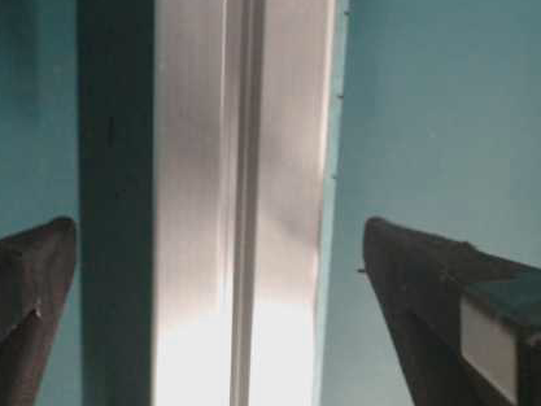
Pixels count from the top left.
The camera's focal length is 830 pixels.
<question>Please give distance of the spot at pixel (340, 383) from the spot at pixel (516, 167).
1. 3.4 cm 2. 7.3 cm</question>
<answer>2. 7.3 cm</answer>
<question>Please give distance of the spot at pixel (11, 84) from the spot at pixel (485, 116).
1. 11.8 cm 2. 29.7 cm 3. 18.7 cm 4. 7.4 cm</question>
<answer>1. 11.8 cm</answer>
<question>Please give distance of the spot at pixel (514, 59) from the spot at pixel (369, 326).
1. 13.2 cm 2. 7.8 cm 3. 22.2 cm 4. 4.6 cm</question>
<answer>2. 7.8 cm</answer>
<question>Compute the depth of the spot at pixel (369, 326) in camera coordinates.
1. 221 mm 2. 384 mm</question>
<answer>1. 221 mm</answer>
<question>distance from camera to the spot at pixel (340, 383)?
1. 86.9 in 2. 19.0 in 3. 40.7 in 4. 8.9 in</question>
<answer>4. 8.9 in</answer>
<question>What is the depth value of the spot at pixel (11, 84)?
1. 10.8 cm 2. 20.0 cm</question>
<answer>2. 20.0 cm</answer>
